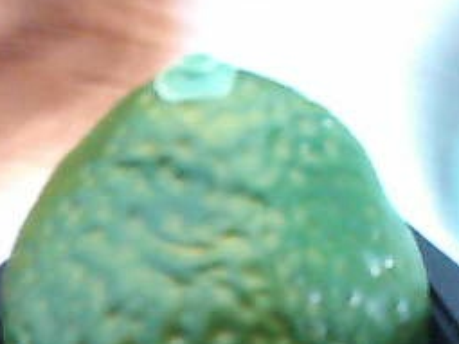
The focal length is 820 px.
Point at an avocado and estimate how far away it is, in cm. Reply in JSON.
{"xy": [216, 296], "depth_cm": 7.5}
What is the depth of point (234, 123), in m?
0.09
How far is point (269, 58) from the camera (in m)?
0.30
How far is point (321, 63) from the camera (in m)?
0.31
